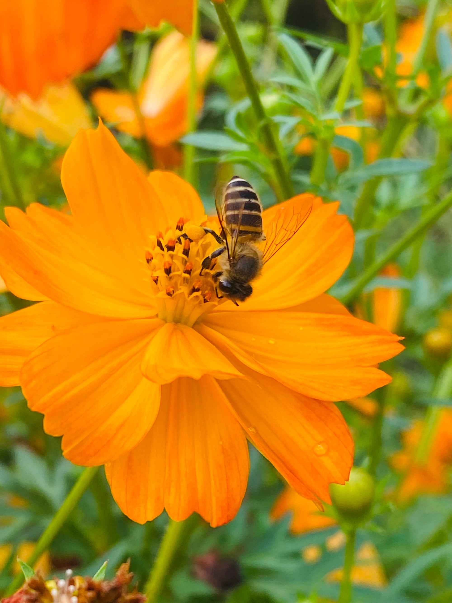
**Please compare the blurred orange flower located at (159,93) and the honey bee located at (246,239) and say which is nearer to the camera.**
honey bee

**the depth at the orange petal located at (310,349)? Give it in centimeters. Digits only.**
11.1

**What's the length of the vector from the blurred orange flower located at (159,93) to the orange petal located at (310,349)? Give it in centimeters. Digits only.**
6.8

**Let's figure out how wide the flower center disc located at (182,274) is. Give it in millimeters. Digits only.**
8

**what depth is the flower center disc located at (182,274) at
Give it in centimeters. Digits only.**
12.3

